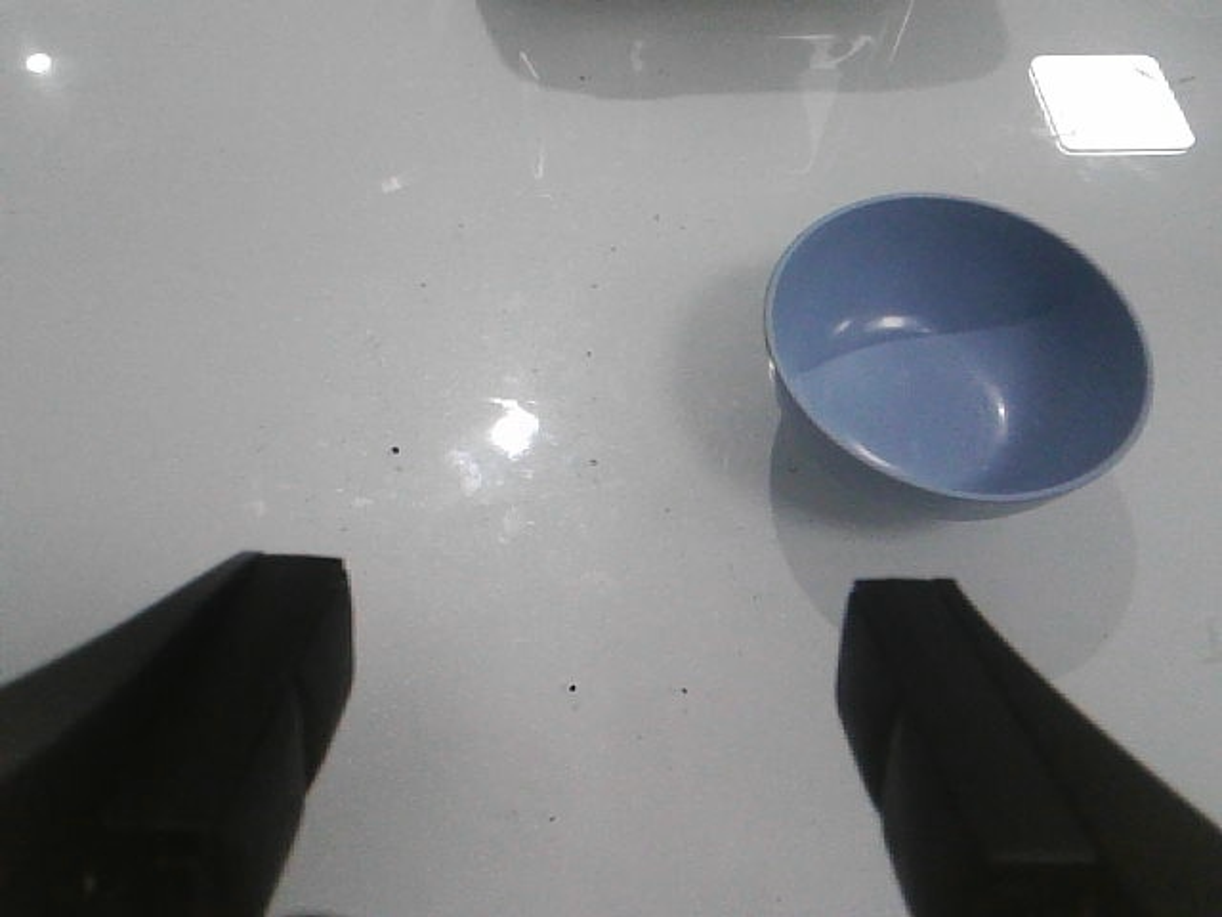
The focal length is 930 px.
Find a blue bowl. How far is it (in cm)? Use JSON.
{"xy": [951, 342], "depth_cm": 39.1}
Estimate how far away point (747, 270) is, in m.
0.420
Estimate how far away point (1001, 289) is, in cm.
37.9
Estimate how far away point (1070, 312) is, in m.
0.361
